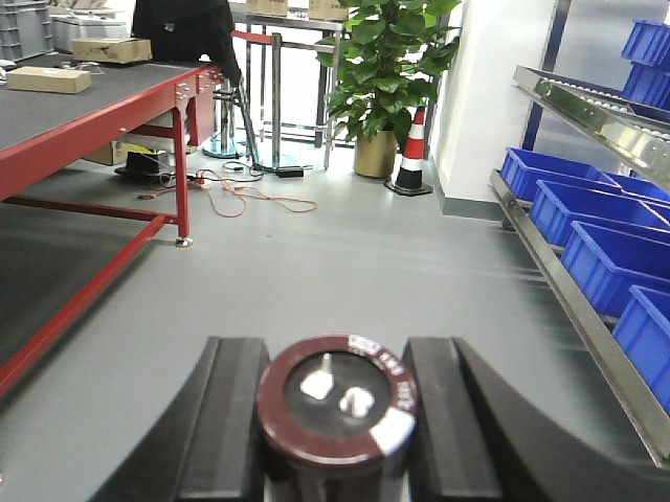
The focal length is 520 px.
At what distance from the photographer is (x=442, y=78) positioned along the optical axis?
3.164m

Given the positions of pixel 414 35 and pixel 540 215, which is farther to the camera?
pixel 414 35

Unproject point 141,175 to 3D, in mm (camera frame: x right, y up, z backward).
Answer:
(-1071, 331, -2909)

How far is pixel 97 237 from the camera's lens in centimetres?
236.1

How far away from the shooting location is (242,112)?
2.894 metres

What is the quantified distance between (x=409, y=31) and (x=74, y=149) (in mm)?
1880

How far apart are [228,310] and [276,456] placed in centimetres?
193.5

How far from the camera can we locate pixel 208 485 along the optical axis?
0.240 feet

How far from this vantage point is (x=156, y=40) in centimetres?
239.0

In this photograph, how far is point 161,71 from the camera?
223.3 cm

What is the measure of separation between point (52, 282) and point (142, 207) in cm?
70.4

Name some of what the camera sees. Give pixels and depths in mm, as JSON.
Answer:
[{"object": "dark maroon cylindrical capacitor", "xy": [337, 402], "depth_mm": 90}]

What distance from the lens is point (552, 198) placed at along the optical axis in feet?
6.460

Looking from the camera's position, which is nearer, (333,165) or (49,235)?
(49,235)

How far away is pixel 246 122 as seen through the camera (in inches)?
116.80

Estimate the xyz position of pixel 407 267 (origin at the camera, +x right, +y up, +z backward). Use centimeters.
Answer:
(33.0, -14.8, -232.2)

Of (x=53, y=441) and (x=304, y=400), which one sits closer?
(x=304, y=400)

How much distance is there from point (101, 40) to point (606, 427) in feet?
7.907
